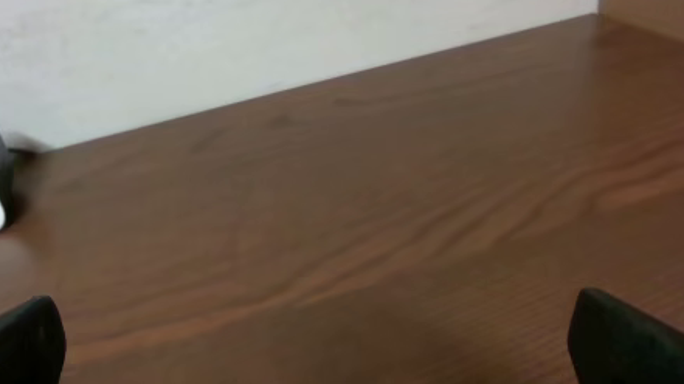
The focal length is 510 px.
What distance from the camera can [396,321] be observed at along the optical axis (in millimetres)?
314

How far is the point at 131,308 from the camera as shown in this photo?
0.348m

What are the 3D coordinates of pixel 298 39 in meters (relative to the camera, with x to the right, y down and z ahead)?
(-0.053, -0.184, 0.593)

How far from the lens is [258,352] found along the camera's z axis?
307 mm

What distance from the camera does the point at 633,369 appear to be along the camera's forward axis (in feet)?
0.273

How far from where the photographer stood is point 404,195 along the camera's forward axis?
0.417 metres

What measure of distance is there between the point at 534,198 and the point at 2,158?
1.632 ft

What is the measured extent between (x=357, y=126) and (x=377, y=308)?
0.813ft

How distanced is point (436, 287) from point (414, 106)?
264 millimetres

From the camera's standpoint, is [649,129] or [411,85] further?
[411,85]

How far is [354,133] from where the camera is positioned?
1.676 ft

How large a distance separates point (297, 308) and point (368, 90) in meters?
0.336

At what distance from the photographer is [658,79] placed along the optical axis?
0.524 meters

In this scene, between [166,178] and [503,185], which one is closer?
[503,185]

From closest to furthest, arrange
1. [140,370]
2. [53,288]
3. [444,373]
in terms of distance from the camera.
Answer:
[444,373] < [140,370] < [53,288]

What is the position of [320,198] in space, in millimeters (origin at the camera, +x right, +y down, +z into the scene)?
(-19, 5, 427)

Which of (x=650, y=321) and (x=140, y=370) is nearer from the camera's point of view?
(x=650, y=321)

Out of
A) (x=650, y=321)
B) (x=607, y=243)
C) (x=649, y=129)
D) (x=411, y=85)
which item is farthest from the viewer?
(x=411, y=85)

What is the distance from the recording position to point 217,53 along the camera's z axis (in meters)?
0.571

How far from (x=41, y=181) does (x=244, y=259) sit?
0.955 ft

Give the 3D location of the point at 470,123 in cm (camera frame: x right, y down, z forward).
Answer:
(12.6, -6.9, 50.2)

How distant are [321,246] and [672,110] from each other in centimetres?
35.0

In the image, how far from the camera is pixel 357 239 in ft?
1.247
